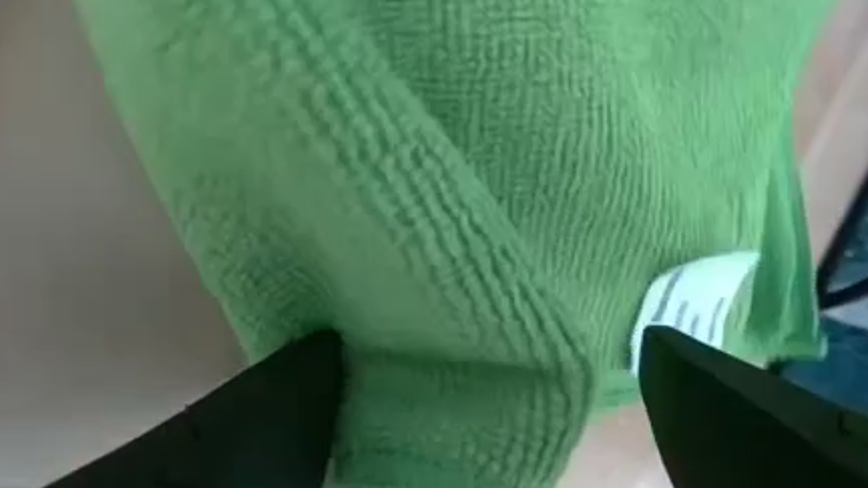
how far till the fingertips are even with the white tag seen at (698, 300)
around 1.2 inches
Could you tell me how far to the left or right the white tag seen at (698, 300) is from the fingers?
1.9 inches to the right
